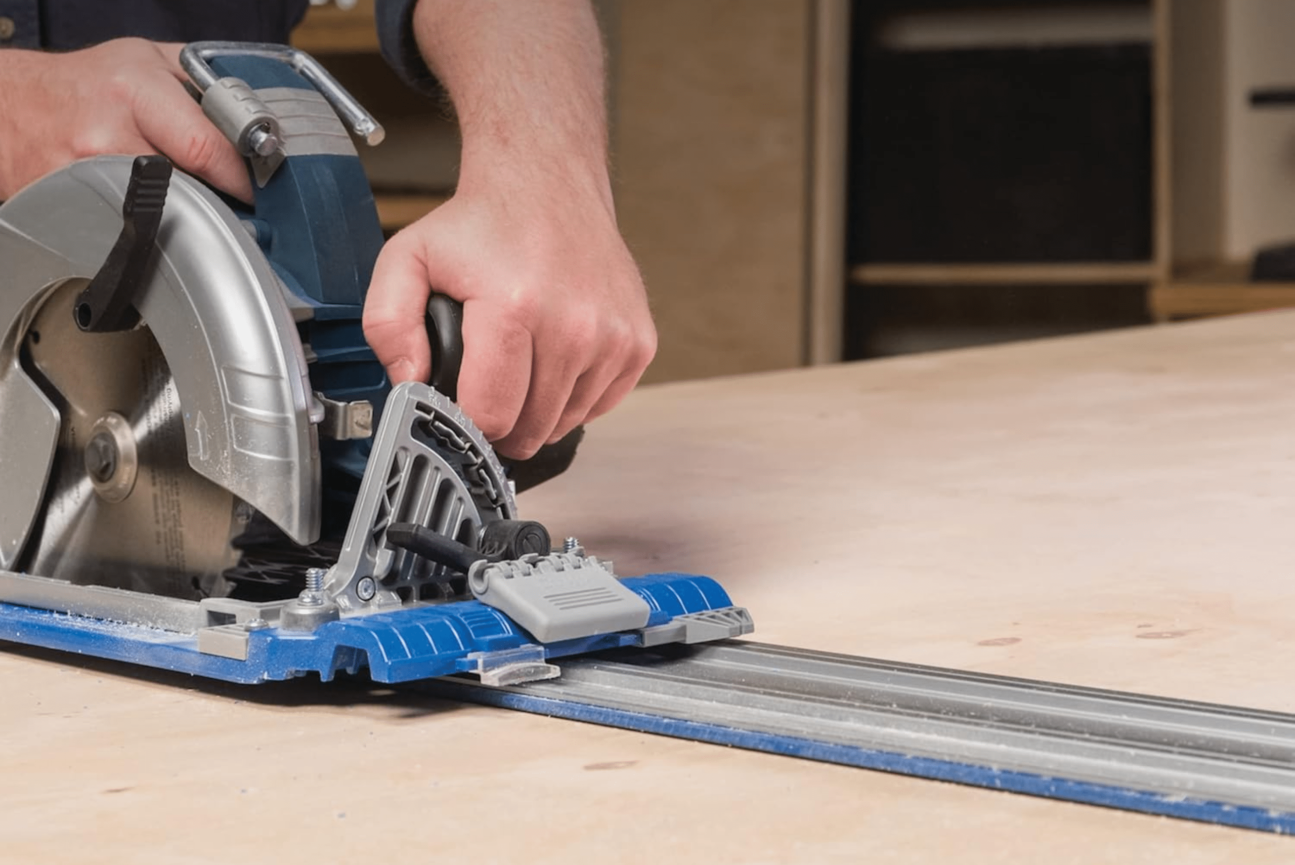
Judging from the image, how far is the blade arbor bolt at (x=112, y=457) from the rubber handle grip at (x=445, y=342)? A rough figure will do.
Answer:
14 cm
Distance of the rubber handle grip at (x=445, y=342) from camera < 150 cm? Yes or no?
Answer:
yes
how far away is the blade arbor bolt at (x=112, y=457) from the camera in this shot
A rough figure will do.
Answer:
92 cm
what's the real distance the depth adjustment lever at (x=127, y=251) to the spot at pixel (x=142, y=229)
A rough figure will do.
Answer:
1 cm
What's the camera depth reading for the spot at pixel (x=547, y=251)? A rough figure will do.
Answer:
91 cm
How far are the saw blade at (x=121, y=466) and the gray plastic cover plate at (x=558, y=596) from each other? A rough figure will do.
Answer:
18 cm
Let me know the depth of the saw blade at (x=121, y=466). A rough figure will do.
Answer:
92 cm
